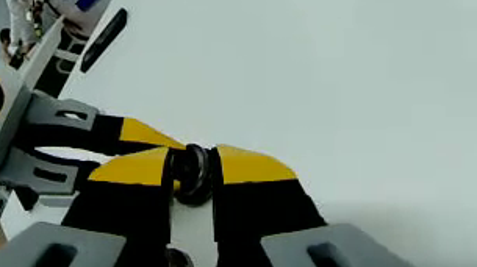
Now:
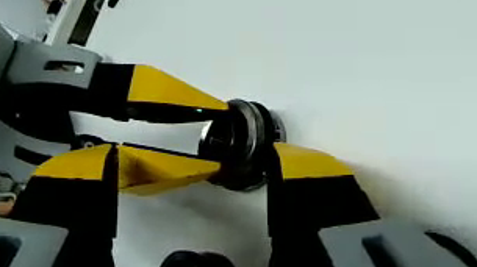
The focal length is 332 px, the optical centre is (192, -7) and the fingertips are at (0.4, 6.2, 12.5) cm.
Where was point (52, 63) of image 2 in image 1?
[61, 111]
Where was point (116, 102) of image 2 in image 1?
[109, 141]
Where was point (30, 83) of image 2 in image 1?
[45, 124]
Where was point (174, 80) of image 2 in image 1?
[154, 129]
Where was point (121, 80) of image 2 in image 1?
[114, 127]
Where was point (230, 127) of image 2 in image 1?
[188, 162]
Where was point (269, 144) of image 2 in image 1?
[215, 167]
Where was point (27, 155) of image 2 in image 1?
[45, 174]
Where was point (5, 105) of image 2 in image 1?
[23, 138]
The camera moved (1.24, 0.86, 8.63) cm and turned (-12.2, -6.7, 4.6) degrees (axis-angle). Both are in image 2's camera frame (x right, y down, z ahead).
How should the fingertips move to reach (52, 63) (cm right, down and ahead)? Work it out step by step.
In image 1: (61, 111)
Lens distortion: noticeable, but triangulation still works here
Corrected for the turn = (61, 111) rotated by (12.2, 6.7, -4.6) degrees = (116, 41)
Disparity in x = 116 − 52 = 64 px
Pixels from centre = 116 − 192 = -76 px
Depth = (focal length × move right − pixels from centre × move ahead) / disparity = (332 × 1.24 − (-76) × 8.63) / 64 = (411.68 − (-655.88)) / 64 = 1067.56 / 64 = 16.7 cm
Right of the camera ≈ -7.6 cm
Down from the camera ≈ 3.8 cm
Offset = (right, down, depth) − fingertips = (-7.6, 3.8, 16.7) − (0.4, 6.2, 12.5) = (-8.0, -2.4, 4.2) cm
Would closing now pinch that exact spot? no
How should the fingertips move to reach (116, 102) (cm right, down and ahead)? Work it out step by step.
In image 1: (109, 141)
Lens distortion: too large to triangulate
Depth by eye ≈ 14.8 cm
Right of the camera ≈ -3.6 cm
Down from the camera ≈ 5.2 cm
Offset = (right, down, depth) − fingertips = (-3.6, 5.2, 14.8) − (0.4, 6.2, 12.5) = (-4.0, -1.0, 2.3) cm
Would closing now pinch that exact spot? no
